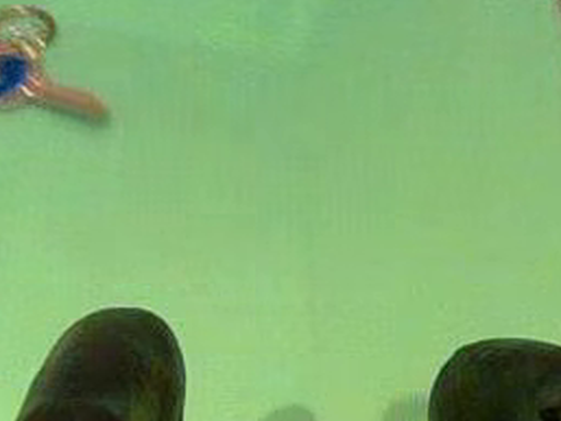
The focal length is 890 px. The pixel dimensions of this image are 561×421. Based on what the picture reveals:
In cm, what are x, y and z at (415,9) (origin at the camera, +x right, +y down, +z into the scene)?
(4.1, -6.0, 27.6)

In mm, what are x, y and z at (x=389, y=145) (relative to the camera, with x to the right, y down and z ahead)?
(29, -17, 241)

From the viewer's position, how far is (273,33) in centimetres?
27.2

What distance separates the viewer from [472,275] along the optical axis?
0.21 m

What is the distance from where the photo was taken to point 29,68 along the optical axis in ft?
0.87

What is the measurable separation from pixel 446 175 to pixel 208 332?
0.249ft

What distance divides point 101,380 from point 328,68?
0.19m

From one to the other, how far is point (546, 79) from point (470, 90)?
0.86 inches

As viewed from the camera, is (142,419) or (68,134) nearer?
(142,419)

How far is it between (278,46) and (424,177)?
2.58 inches

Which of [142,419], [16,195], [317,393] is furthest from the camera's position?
[16,195]

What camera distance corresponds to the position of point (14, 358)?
7.97 inches

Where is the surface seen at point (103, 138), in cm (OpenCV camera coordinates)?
(-4.9, -1.9, 24.6)

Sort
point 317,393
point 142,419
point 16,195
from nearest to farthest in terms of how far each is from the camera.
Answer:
point 142,419 → point 317,393 → point 16,195

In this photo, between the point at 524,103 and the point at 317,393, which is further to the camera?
the point at 524,103

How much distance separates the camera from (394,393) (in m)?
0.19

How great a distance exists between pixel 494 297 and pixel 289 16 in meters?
0.12

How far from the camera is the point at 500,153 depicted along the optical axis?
0.24 metres

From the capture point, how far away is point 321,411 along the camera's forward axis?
191mm

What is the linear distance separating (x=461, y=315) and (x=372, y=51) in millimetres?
93

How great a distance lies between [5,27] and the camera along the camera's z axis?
0.28 metres

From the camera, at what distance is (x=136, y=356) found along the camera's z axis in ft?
0.29

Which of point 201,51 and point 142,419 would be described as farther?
point 201,51
